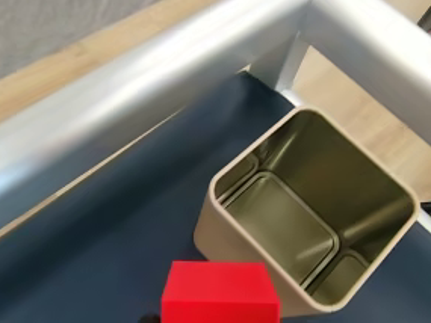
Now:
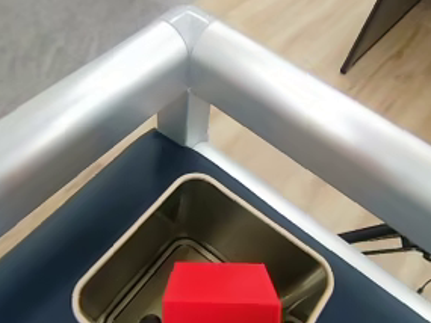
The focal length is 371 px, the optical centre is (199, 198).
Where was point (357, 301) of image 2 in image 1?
[418, 248]
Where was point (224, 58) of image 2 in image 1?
[342, 3]
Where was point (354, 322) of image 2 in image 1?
[411, 268]
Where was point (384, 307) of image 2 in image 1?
out of view
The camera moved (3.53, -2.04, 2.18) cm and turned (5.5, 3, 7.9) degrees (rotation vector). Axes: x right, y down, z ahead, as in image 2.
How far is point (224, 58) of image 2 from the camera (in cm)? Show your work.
Match in image 1: (342, 3)
Lens distortion: small
Without the rotation = (342, 3) rotated by (-5.5, -3, -7.9) degrees = (290, 34)
Disparity in x = 290 − 224 = 66 px
Pixels from centre = 290 − 199 = 91 px
Depth = (focal length × move right − pixels from centre × move ahead) / disparity = (371 × 3.53 − 91 × 2.18) / 66 = (1309.63 − 198.38) / 66 = 1111.25 / 66 = 16.8 cm
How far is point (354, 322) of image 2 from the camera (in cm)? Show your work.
Match in image 1: (411, 268)
Lens distortion: small
Without the rotation = (411, 268) rotated by (-5.5, -3, -7.9) degrees = (400, 274)
Disparity in y = 274 − 322 = -48 px
Pixels from centre = 274 − 198 = 76 px
Depth = (focal length × move down − pixels from centre × move ahead) / disparity = (371 × (-2.04) − 76 × 2.18) / (-48) = (-756.84 − 165.68) / (-48) = -922.52 / (-48) = 19.2 cm
